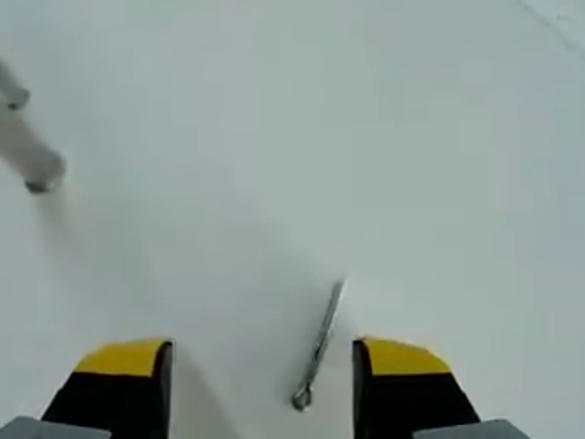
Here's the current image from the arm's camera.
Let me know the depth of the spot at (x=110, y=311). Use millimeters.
139mm.
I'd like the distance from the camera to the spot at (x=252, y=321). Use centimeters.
13.9cm.
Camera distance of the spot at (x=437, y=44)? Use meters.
0.199m.
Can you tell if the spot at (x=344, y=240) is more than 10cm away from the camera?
Yes.
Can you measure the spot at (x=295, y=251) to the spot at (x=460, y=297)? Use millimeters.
73mm.
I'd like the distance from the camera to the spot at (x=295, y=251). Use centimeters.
15.0cm.
